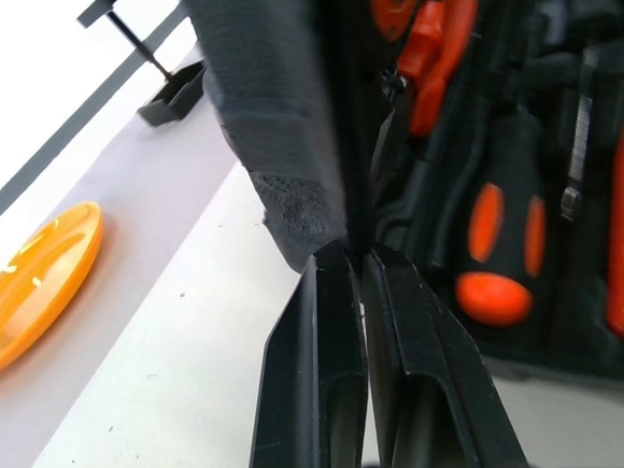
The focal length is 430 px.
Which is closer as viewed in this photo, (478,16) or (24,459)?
(478,16)

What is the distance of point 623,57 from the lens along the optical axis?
0.539 ft

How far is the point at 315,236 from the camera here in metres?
0.124

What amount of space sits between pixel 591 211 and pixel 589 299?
1.27 inches

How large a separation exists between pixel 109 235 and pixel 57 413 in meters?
0.162

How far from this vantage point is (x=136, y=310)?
0.271 meters

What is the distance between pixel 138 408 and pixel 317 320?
18.2 centimetres

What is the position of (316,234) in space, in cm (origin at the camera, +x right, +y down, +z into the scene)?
(0.1, 0.0, 12.2)

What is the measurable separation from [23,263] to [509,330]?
18.19 inches

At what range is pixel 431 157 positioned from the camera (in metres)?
0.165

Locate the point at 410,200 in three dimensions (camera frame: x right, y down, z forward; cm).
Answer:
(3.6, -1.2, 15.6)

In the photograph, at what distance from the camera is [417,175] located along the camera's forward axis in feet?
0.528

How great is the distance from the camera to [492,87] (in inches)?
7.00

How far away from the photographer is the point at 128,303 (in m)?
0.282

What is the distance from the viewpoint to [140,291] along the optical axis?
283 millimetres

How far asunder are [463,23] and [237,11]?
155 mm

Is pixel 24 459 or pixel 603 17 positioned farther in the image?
pixel 24 459

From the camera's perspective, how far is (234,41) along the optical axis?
7.7cm

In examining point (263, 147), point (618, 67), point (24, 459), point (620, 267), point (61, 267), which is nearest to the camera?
point (263, 147)

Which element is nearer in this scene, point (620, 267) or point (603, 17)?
point (620, 267)

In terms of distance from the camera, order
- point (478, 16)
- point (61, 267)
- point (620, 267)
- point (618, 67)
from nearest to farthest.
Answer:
point (620, 267) < point (618, 67) < point (478, 16) < point (61, 267)

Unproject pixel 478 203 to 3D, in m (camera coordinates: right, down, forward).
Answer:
(0.059, -0.011, 0.150)

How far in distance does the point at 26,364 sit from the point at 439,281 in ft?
1.024
